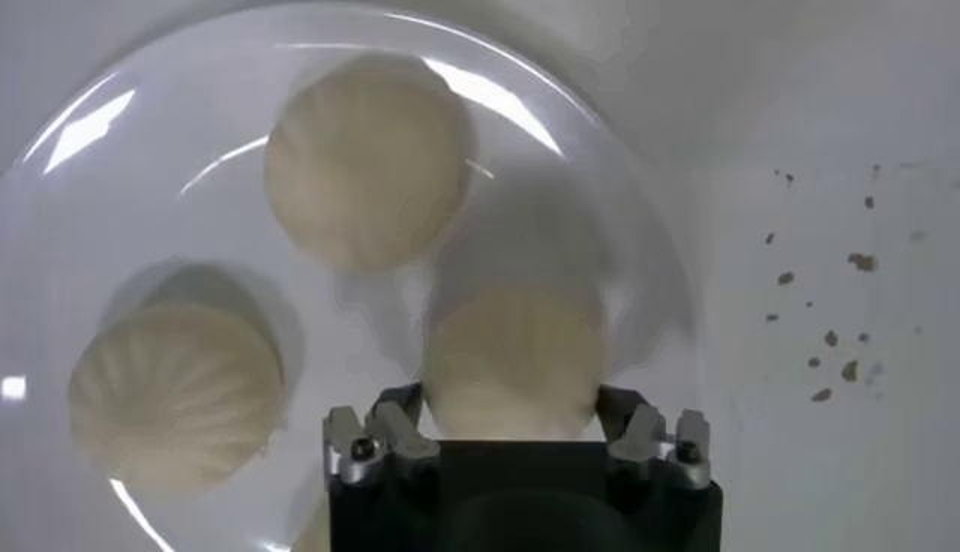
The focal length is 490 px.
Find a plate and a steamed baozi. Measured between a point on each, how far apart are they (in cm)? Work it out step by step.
Plate: pixel (138, 222), depth ≈ 21.5 cm
Steamed baozi: pixel (177, 378), depth ≈ 19.5 cm
Offset across the image ≈ 7.1 cm
Depth offset = 21.5 - 19.5 = 2.0 cm
Straight-line distance = sqrt(offset across the image^2 + depth offset^2) = sqrt(7.1^2 + 2.0^2) = 7.4 cm
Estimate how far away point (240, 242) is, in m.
0.22
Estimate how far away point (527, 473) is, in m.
0.15
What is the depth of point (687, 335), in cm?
23.2
